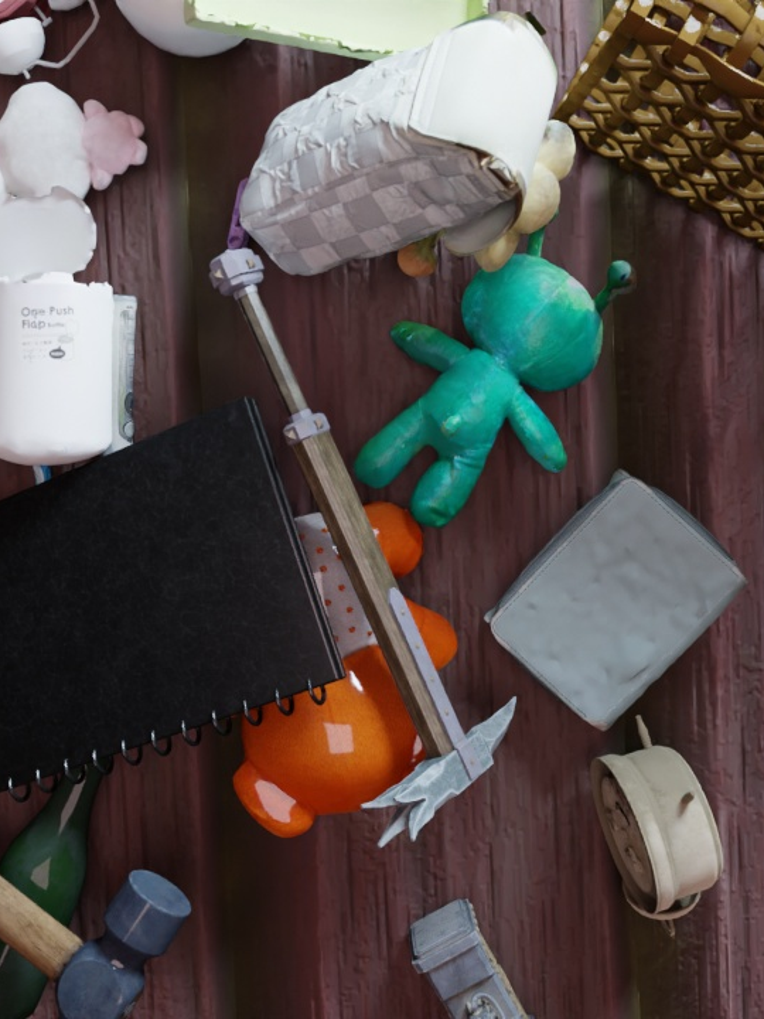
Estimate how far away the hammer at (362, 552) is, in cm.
70.6
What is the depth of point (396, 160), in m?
0.652
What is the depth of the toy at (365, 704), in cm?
75.4
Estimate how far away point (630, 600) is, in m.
0.739
